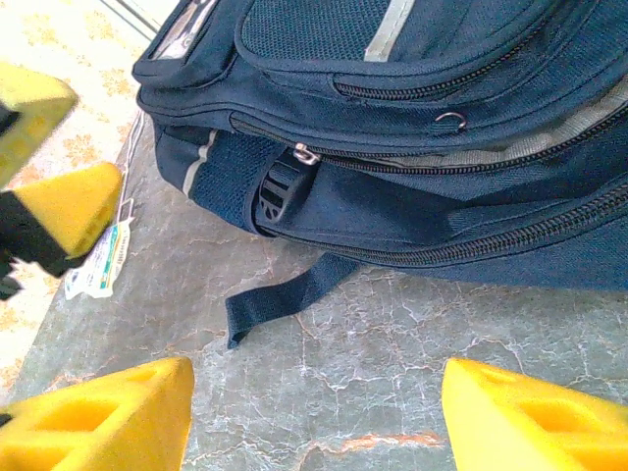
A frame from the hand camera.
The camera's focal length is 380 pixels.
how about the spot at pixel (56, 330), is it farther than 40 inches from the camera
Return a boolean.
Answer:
False
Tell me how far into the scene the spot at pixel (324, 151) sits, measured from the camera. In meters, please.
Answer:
Roughly 0.183 meters.
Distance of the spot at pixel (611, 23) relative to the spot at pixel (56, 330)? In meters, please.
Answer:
Roughly 0.600 meters.
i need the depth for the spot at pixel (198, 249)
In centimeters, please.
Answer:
Roughly 35.8 centimeters.
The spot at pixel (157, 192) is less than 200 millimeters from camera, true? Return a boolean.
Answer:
False
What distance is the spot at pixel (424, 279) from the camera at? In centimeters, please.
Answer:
Roughly 20.9 centimeters.
